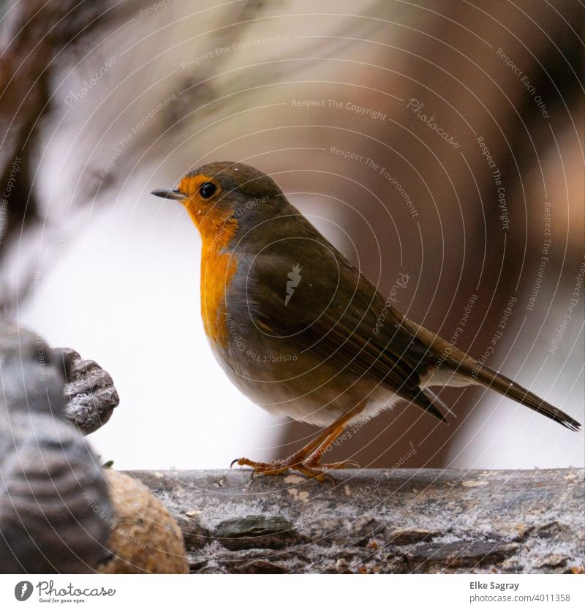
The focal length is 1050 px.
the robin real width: 6.0 cm.
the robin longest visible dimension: 12.8 cm.
